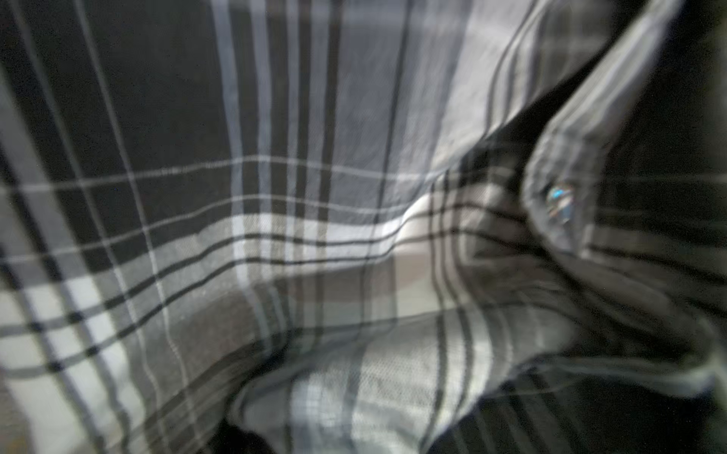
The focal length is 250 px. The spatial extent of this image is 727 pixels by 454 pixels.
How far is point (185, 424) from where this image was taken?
0.069 meters

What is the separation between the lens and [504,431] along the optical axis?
8.4 centimetres

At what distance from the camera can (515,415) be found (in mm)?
84

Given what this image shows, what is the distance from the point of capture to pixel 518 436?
0.279ft

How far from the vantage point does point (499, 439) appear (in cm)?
8.5
